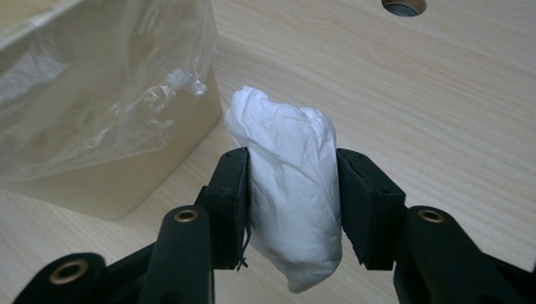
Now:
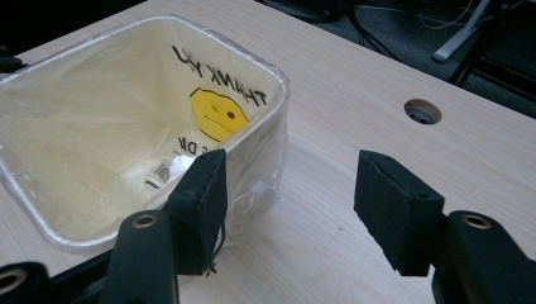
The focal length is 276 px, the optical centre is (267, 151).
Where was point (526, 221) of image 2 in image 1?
[524, 109]
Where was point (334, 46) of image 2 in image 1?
out of view
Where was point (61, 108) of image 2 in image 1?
out of view
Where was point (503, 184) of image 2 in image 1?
[498, 72]
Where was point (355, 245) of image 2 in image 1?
hidden
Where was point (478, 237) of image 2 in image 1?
on the gripper
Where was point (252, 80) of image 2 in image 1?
out of view
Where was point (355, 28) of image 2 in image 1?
out of view
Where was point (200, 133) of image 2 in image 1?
hidden
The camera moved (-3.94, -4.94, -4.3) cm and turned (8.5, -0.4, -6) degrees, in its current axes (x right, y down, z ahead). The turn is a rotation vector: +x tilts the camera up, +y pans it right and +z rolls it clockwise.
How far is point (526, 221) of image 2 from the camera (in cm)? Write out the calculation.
Match in image 1: (524, 109)
Lens distortion: small
Without the rotation = (524, 109) rotated by (-8.5, 0.4, 6) degrees = (527, 177)
Disparity in y = 177 − 221 = -44 px
Pixels from centre = 177 − 151 = 26 px
Depth = (focal length × move down − pixels from centre × move ahead) ÷ disparity = (276 × (-4.94) − 26 × (-4.3)) ÷ (-44) = (-1363.44 − (-111.8)) ÷ (-44) = -1251.64 ÷ (-44) = 28.4 cm
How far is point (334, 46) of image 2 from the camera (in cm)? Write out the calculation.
Match in image 1: out of view, so can't triangulate
Estimated depth ≈ 45.8 cm
